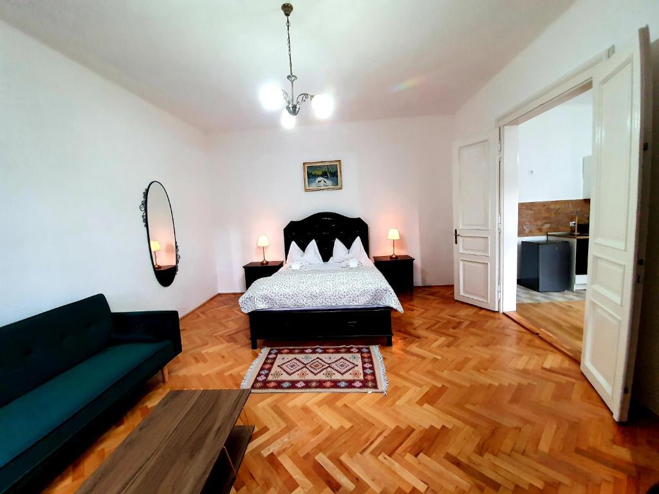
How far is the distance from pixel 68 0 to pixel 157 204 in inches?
83.3

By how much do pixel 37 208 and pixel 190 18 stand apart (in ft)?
6.36

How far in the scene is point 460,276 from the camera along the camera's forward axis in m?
4.15

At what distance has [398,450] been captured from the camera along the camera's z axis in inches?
66.3

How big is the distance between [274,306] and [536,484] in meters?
2.37

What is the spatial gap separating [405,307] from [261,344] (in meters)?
2.12

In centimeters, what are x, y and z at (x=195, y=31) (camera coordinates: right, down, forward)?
(-110, -176, 228)

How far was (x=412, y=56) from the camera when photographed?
9.23ft

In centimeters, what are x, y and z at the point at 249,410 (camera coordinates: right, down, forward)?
(-60, 123, 209)

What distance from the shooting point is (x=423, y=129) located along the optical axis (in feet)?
15.7

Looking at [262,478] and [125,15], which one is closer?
[262,478]

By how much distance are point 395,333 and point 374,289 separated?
72 centimetres

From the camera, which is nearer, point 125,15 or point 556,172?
point 125,15

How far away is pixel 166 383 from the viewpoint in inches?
98.3

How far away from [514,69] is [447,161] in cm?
189

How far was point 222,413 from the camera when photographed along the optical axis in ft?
5.18

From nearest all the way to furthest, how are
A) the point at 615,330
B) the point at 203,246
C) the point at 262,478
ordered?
1. the point at 262,478
2. the point at 615,330
3. the point at 203,246

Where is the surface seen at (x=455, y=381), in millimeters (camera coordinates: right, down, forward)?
(1055, 1126, 2334)

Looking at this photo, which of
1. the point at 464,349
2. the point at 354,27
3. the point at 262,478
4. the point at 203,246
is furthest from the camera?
the point at 203,246

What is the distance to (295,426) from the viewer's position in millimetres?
1909

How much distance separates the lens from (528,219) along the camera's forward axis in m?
5.05

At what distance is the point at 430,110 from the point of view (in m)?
4.46

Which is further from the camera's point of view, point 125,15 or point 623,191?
point 125,15
